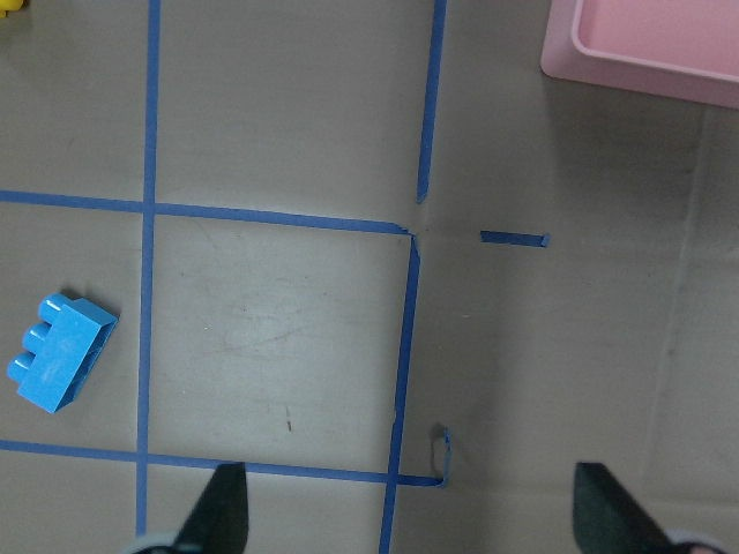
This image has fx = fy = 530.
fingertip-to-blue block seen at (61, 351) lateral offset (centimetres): 28.6 to the left
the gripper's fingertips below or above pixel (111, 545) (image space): above
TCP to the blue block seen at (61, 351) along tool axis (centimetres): 30.6
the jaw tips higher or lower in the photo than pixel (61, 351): lower
